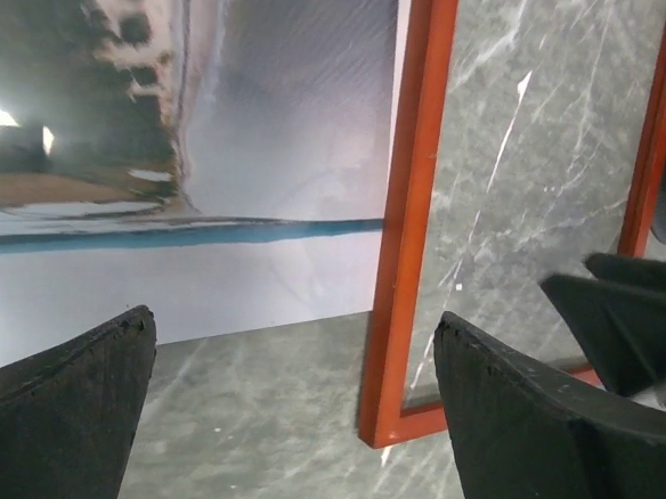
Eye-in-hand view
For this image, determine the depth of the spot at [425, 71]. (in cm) 29.8 centimeters
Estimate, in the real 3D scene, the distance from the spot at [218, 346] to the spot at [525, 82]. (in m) 0.303 meters
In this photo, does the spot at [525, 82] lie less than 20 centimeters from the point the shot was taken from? no
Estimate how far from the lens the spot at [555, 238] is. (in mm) 448 millimeters
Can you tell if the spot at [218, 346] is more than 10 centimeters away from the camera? yes
